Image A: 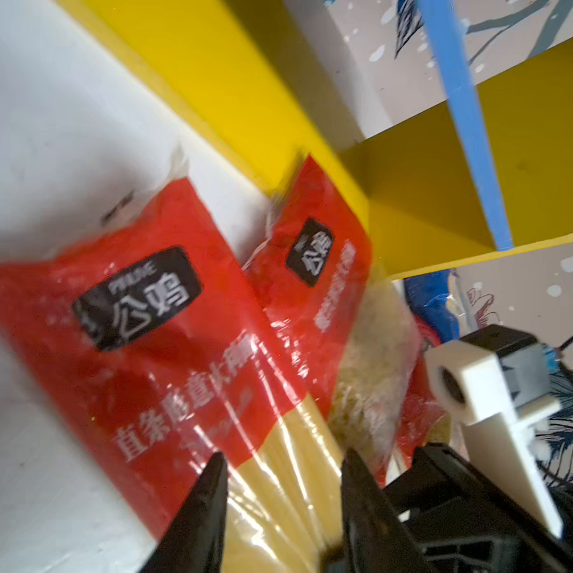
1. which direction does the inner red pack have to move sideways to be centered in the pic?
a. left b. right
b
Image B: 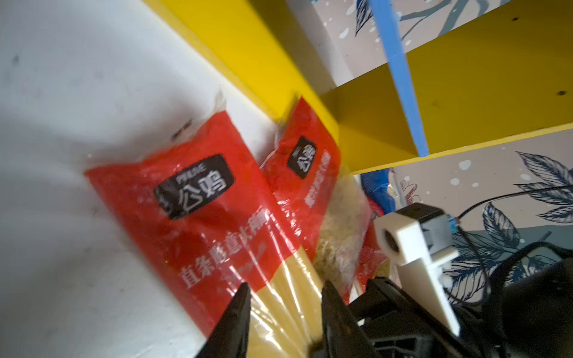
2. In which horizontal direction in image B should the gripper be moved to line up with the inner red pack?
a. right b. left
b
